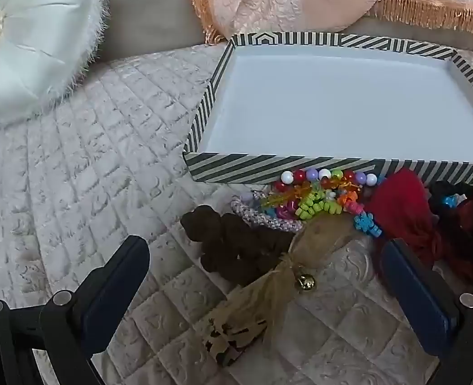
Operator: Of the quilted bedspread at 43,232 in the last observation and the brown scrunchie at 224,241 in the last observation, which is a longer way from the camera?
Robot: The quilted bedspread.
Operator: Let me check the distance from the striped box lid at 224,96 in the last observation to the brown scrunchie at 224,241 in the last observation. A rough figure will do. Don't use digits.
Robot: Nineteen centimetres.
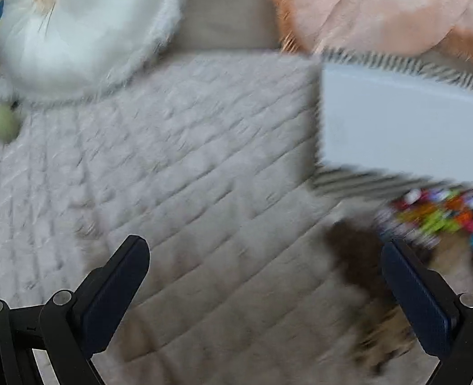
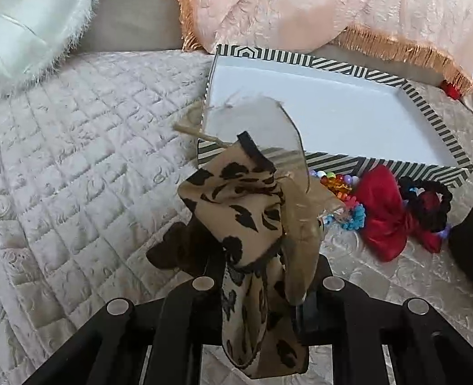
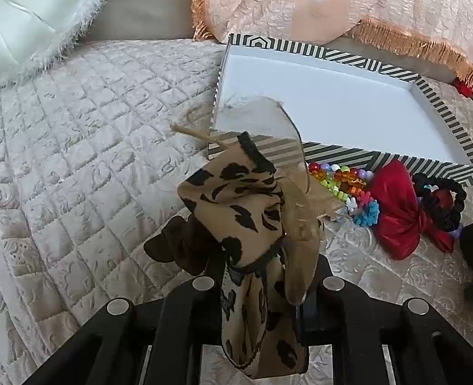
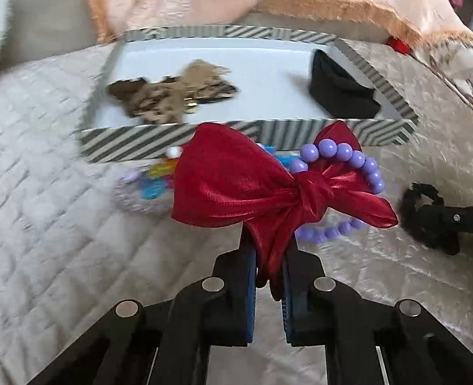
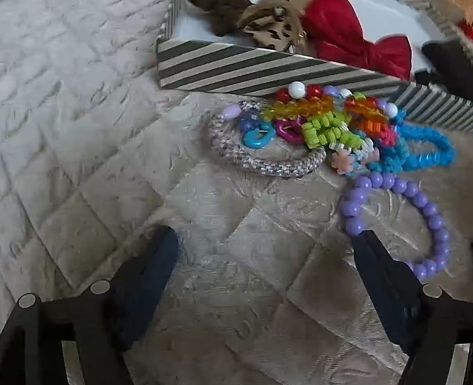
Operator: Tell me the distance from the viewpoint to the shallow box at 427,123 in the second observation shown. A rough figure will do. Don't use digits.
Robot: Twenty-seven centimetres.
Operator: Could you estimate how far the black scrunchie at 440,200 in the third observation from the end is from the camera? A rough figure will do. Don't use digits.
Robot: Twenty-one centimetres.
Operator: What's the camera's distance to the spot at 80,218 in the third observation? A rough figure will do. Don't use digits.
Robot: Twenty-one centimetres.
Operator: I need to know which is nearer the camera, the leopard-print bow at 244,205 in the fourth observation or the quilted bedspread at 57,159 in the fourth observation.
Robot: The leopard-print bow.
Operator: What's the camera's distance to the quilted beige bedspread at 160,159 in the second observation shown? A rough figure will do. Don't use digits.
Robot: Twenty-seven centimetres.
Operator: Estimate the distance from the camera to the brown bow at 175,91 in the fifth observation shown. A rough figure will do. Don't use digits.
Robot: Twenty-three centimetres.
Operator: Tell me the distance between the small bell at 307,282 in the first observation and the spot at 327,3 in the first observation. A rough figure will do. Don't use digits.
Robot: Thirty-nine centimetres.
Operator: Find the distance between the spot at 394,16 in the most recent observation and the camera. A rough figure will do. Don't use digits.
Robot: Twenty-seven centimetres.
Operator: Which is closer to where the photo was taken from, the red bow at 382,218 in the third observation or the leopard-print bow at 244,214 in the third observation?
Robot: The leopard-print bow.
